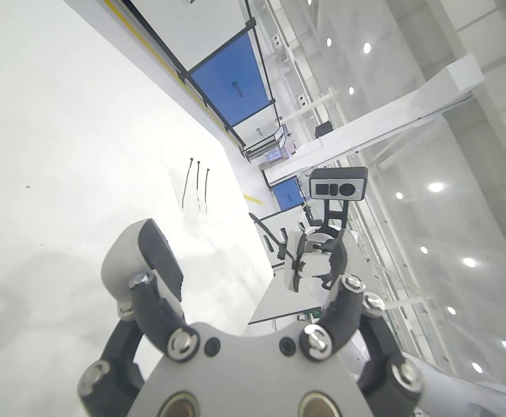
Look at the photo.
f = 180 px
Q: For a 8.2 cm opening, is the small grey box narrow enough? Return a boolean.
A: true
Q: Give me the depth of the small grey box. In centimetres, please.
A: about 24.8 cm
